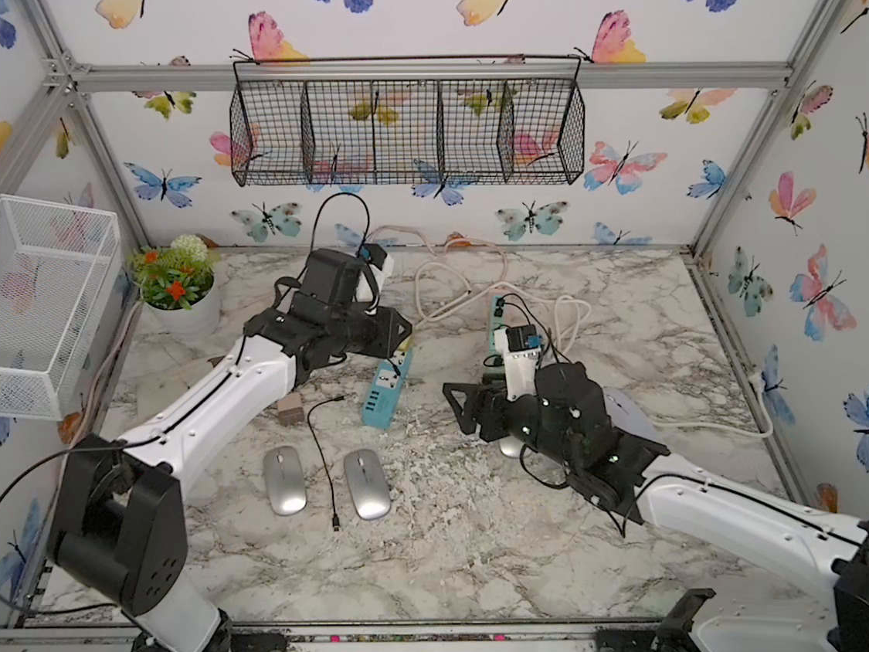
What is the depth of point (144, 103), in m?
1.011
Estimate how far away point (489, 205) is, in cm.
120.5
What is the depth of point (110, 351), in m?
1.109
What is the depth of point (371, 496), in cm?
89.2
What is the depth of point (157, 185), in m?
1.150
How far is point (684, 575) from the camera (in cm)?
83.0
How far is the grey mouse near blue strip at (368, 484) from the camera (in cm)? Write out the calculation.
Edges: (359, 448), (377, 520)
Actual size ≈ 11.1 cm
Apparent size = √((377 − 359)² + (520 − 448)²) = 74 px
Focal length ≈ 580 px
Depth = focal length × actual size ÷ apparent size = 580 × 11.1 ÷ 74 = 87.0 cm
